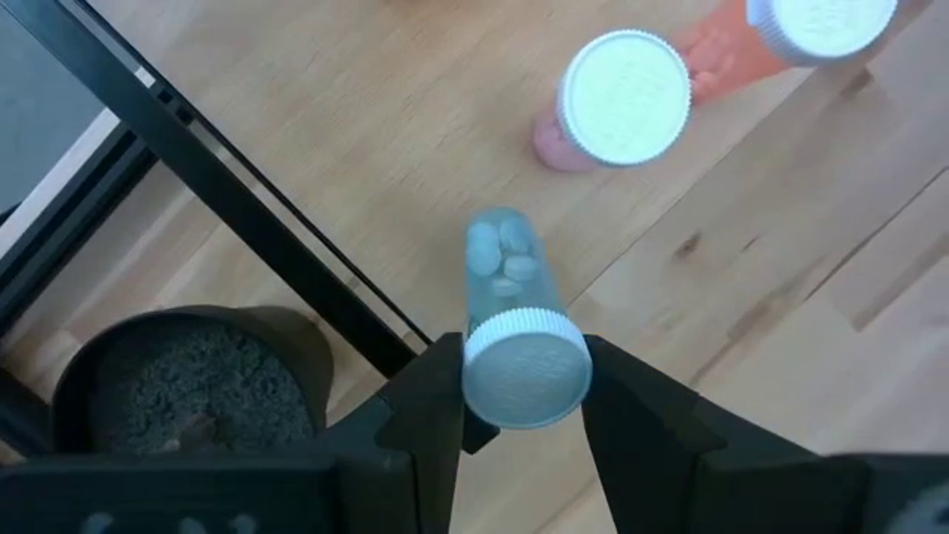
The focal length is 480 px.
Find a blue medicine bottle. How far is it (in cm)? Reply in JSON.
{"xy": [504, 275], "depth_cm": 11.4}
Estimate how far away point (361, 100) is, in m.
0.15
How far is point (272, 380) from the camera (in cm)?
23.9
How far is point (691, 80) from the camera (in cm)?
14.0
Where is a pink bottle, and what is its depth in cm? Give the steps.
Pixel: (630, 95)
Opposite edges: (563, 78), (674, 143)
Apparent size = √((674 - 563)² + (143 - 78)²) = 129 px
True size ≈ 2.6 cm
Distance from the camera = focal length · true size / apparent size = 480 · 2.6 / 129 = 9.7 cm
